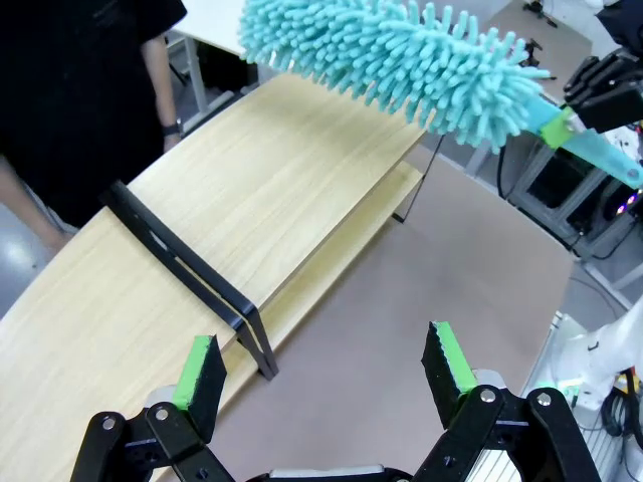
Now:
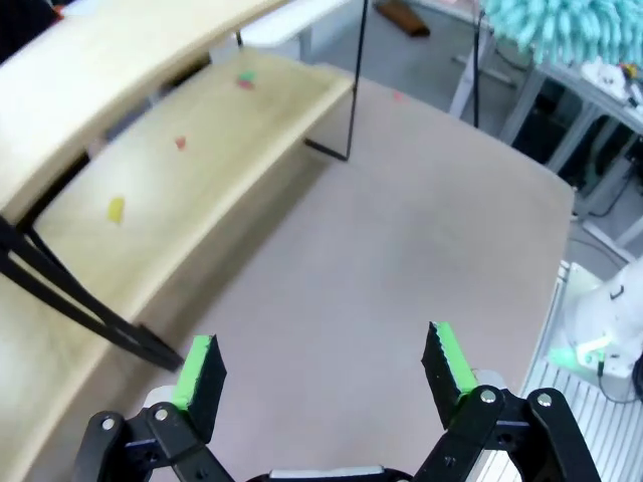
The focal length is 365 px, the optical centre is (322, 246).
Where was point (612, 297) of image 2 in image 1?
[589, 349]
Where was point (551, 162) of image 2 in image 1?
[562, 207]
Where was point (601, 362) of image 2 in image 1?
[575, 396]
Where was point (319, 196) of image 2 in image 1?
[382, 251]
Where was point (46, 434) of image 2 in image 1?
hidden
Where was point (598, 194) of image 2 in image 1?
[602, 239]
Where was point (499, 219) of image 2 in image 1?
[512, 281]
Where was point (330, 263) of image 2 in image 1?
[388, 306]
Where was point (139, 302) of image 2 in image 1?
[278, 339]
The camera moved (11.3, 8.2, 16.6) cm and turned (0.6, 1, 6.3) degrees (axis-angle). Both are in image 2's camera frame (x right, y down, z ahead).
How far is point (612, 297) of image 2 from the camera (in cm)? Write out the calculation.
Match in image 1: (589, 349)
Lens distortion: too large to triangulate
Depth by eye ≈ 46.9 cm
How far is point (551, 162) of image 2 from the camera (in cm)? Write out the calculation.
Match in image 1: (562, 207)
Lens distortion: too large to triangulate
Depth by eye ≈ 145.8 cm
